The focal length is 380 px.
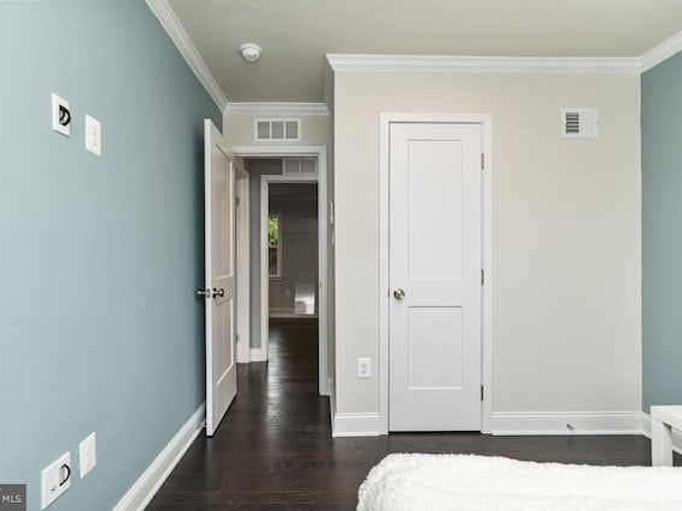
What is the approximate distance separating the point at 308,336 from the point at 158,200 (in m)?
4.05

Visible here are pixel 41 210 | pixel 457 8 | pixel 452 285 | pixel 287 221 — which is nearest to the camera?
pixel 41 210

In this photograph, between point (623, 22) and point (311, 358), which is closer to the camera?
point (623, 22)

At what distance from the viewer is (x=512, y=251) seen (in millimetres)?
2585

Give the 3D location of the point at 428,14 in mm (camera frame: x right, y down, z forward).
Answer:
(472, -1305, 2087)

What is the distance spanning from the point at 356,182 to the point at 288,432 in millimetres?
1715

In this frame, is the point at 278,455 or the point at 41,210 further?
the point at 278,455

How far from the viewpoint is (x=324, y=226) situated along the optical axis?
336cm

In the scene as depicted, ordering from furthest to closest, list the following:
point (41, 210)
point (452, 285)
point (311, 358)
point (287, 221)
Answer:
point (287, 221)
point (311, 358)
point (452, 285)
point (41, 210)

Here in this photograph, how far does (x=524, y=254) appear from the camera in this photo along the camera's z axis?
8.50 feet

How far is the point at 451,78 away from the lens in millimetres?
2568

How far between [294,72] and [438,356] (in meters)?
2.20

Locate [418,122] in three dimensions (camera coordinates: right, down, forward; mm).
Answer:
(509, -875, 2530)

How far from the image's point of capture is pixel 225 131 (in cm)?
330

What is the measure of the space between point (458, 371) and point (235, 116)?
2710 mm

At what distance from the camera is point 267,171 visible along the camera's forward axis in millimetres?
4320

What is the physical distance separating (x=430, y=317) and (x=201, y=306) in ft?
5.24

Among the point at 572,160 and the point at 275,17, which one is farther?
the point at 572,160

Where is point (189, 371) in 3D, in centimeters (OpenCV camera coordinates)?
(-98, 75, 243)

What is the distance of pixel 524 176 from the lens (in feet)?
8.49

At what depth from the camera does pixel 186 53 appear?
230 cm

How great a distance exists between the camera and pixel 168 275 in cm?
209

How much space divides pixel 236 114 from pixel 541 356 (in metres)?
3.02
